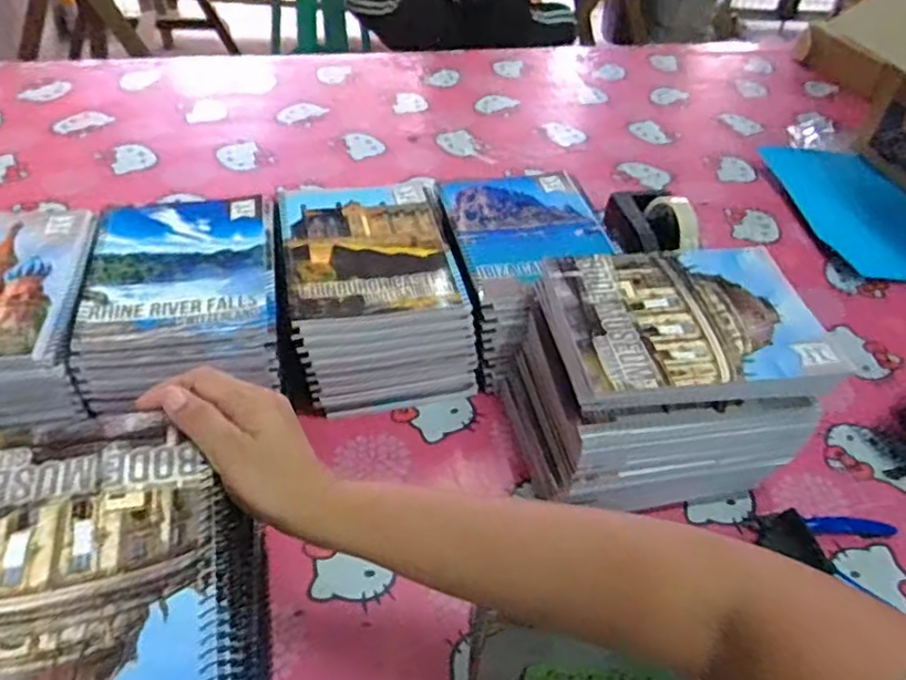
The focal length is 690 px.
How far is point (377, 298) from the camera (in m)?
0.62
